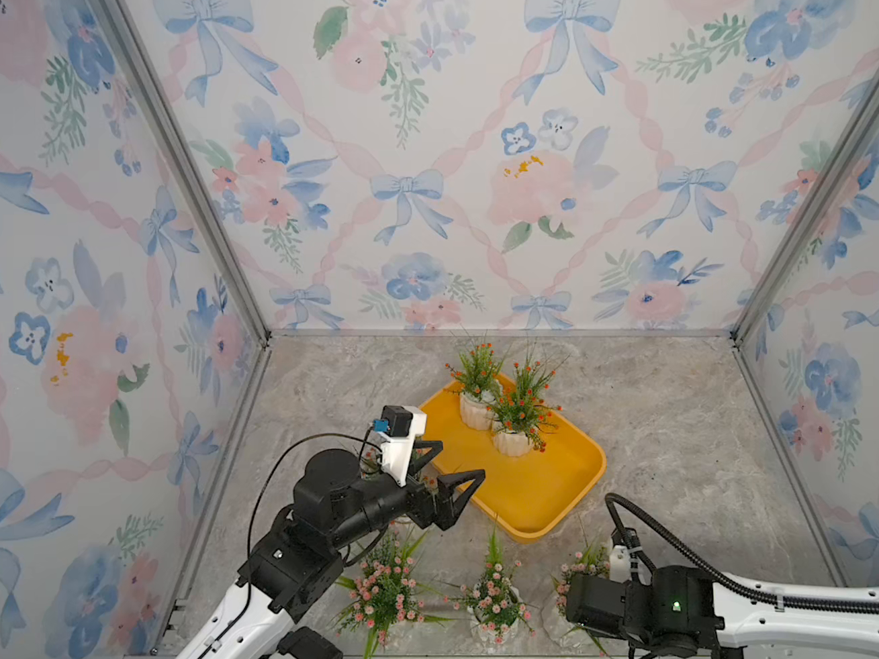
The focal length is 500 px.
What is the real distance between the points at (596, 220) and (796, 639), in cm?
80.8
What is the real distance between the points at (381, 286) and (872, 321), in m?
0.954
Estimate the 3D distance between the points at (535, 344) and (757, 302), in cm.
52.3
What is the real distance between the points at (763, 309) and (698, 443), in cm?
39.5
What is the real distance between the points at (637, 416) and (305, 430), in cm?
70.8
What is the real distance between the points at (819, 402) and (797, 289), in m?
0.247
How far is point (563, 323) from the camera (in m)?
1.250
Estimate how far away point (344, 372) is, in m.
1.156
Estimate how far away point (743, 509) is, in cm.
94.4
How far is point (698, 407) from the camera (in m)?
1.098
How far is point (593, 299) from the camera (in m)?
1.196
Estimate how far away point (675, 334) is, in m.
1.244
